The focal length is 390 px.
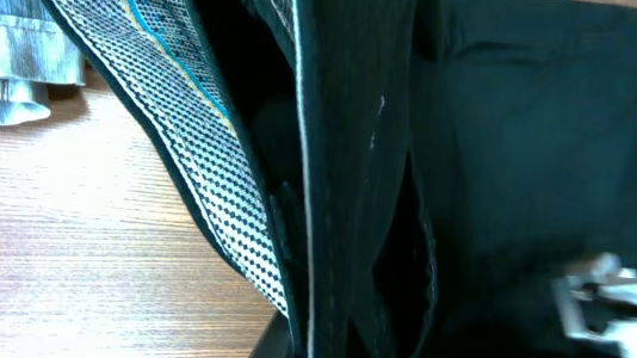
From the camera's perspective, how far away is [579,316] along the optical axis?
185 mm

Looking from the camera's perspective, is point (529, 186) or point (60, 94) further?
point (529, 186)

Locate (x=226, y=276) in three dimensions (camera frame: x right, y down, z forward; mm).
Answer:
(-64, 67, 265)

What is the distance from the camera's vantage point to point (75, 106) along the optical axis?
242 millimetres

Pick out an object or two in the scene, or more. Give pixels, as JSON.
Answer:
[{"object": "black cloth", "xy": [350, 205]}]

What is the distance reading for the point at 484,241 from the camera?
0.284m

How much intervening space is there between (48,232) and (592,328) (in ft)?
1.028

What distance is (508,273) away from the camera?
11.19 inches

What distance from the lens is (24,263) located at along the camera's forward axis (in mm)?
245

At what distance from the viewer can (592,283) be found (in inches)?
7.20

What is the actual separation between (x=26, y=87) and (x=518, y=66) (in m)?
0.307

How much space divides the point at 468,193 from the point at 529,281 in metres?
0.080

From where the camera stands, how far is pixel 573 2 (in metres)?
0.279

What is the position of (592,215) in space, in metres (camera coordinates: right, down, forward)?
(0.207, 0.027, 0.291)

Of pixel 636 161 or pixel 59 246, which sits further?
pixel 636 161

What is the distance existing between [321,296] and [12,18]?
0.233 m

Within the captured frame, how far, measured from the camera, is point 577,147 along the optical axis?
0.286m
